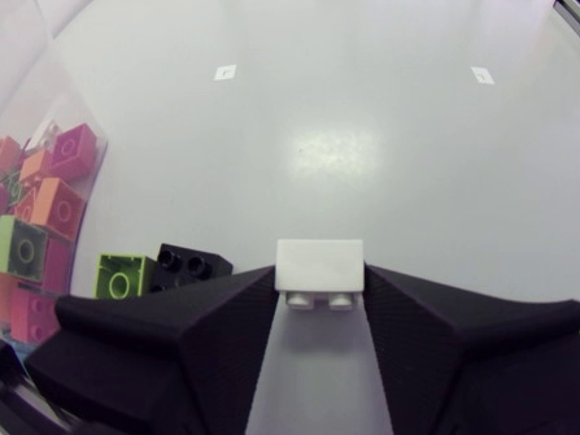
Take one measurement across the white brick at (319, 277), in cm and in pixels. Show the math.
Actual size ≈ 2.1 cm
Opposite edges: (319, 240), (319, 299)
Size in the image = 299 − 240 = 59 px
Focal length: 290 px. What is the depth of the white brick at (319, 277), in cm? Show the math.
Distance = focal length × actual size ÷ size in the image = 290 × 2.1 ÷ 59 = 10.3 cm
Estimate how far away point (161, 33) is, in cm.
24.6
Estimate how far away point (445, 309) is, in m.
0.05
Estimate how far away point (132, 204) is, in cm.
15.4
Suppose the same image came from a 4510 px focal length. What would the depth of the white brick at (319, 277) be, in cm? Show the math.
Distance = focal length × actual size ÷ size in the image = 4510 × 2.1 ÷ 59 = 160.5 cm
